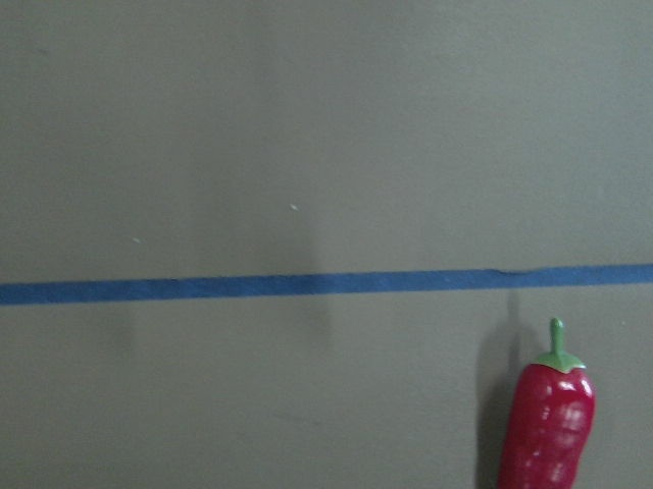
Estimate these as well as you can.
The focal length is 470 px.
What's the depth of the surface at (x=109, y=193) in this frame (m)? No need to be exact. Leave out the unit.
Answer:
0.21
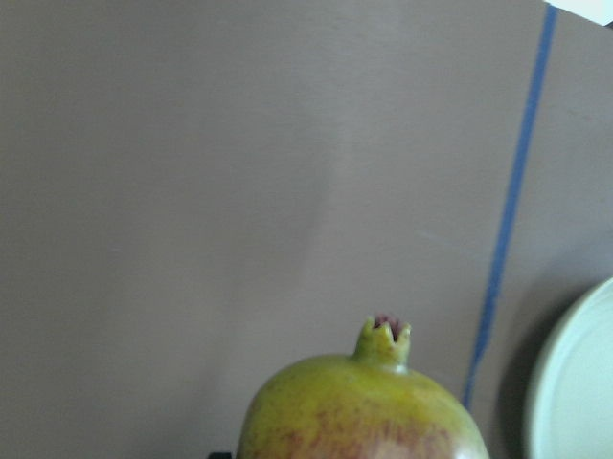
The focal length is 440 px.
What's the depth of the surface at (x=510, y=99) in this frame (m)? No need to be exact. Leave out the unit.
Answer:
0.32
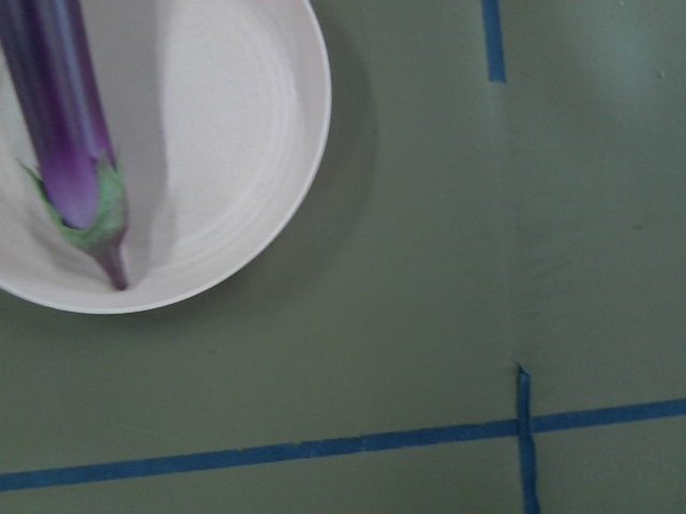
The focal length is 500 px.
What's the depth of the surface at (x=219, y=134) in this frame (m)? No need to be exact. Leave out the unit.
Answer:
0.29
